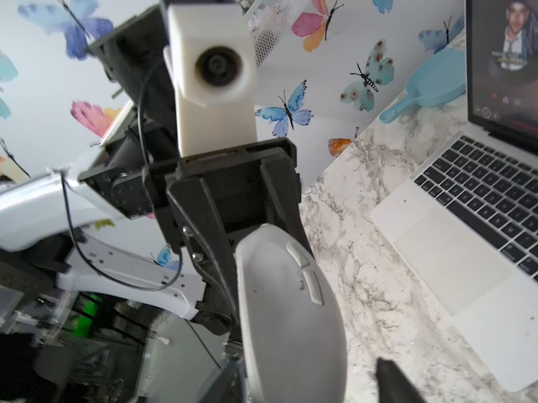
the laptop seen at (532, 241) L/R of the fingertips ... Right.
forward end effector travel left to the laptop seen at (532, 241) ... 19.8 cm.
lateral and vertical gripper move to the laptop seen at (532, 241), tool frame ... 25.8 cm to the right and 5.4 cm down.
